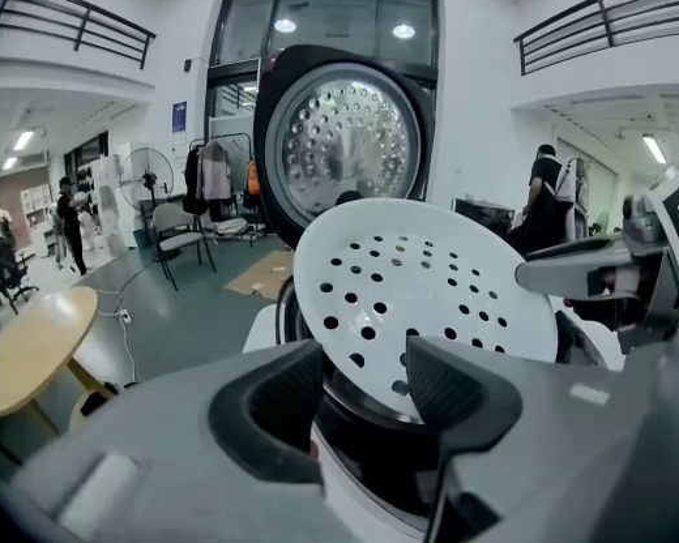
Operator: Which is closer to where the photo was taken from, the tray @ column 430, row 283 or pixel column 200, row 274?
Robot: the tray @ column 430, row 283
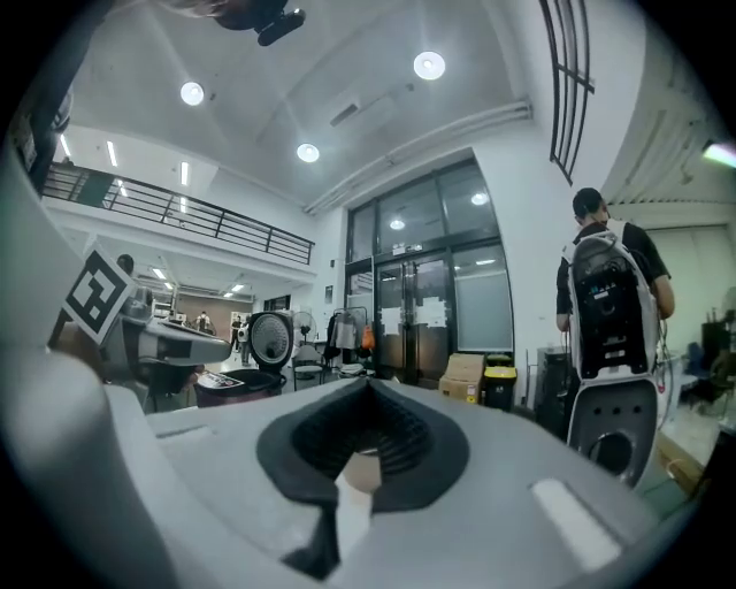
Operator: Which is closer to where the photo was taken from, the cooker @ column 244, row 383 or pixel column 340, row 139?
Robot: the cooker @ column 244, row 383
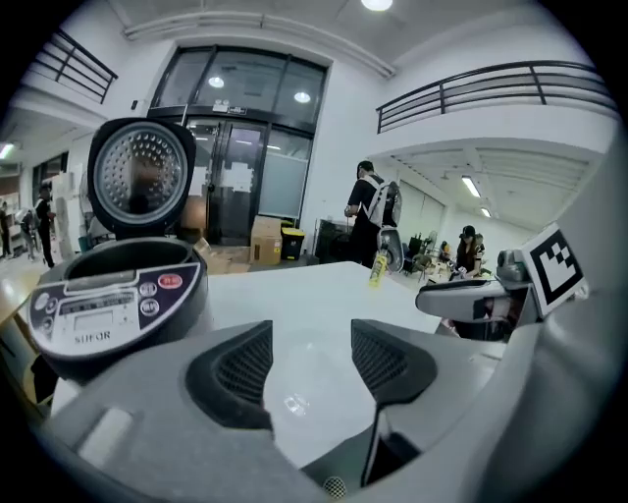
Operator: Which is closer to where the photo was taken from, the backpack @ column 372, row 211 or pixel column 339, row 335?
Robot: pixel column 339, row 335
